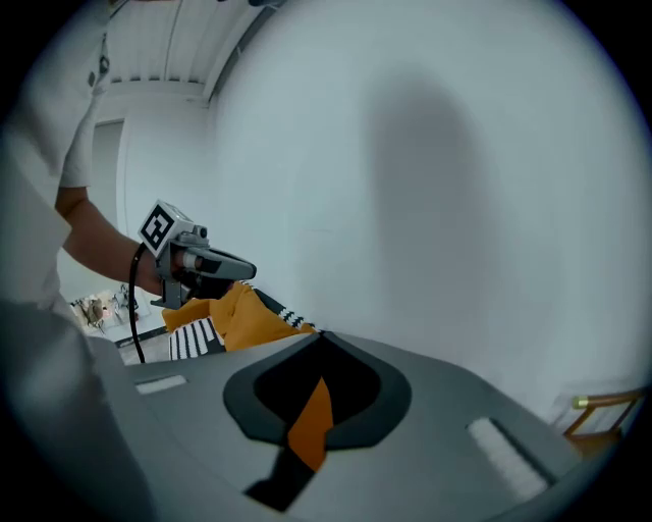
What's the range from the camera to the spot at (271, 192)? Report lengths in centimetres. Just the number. 66.7
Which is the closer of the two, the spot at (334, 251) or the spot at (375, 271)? spot at (375, 271)
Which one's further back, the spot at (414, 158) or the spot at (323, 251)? spot at (323, 251)
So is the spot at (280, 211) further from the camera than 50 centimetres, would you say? yes
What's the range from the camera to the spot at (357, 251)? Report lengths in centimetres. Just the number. 44.0
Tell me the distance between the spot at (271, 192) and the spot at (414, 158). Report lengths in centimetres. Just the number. 59.9
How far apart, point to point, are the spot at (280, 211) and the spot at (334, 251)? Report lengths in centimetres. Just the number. 33.0
